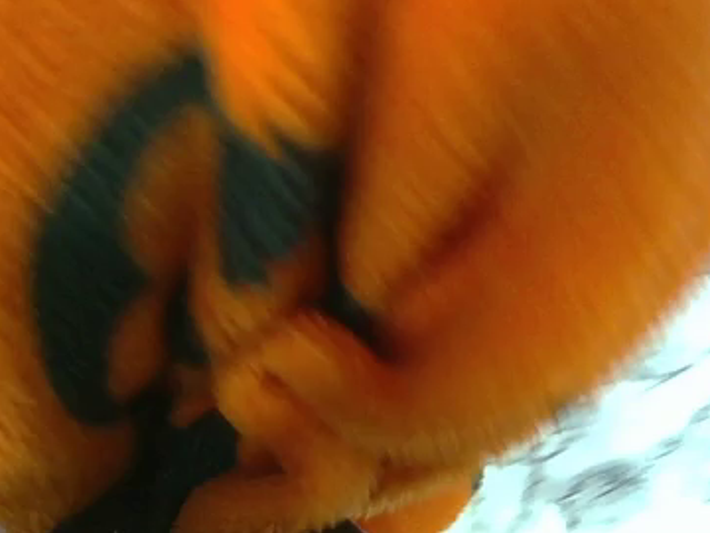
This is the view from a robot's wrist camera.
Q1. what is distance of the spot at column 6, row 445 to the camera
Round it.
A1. Its depth is about 9 centimeters.

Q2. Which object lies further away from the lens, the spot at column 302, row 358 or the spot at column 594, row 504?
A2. The spot at column 594, row 504 is deeper.

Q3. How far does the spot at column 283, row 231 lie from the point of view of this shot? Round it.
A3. Close to 8 centimeters.

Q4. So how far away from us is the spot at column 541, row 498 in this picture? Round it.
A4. 23 centimeters.

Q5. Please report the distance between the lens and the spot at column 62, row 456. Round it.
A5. Roughly 9 centimeters.

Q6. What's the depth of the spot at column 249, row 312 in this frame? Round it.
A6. About 8 centimeters from the camera.

